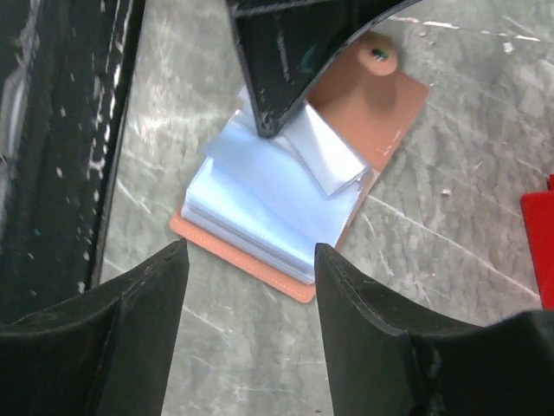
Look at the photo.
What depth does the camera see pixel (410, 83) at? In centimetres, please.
23.5 cm, roughly.

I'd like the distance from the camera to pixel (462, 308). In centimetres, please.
Close to 25.7 cm.

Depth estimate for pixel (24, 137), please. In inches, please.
Close to 9.7 in.

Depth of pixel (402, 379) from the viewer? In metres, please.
Around 0.056 m.

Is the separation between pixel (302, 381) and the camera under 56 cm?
yep

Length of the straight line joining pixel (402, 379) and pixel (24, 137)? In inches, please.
Looks like 10.9 in.

